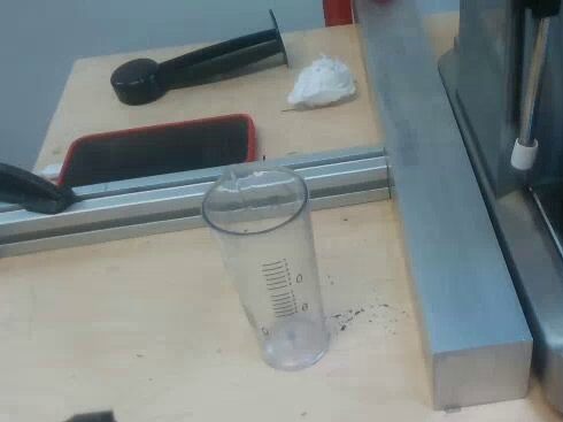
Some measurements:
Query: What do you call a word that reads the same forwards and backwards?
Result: A palindrome.
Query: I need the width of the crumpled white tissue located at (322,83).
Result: Approximately 5.2 cm
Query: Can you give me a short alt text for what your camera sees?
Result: An empty, clear measuring cup stands on a pale wooden work surface beside metal rails.
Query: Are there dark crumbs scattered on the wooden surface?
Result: Yes, there are.
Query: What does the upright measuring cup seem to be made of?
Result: It seems to be made of clear plastic.
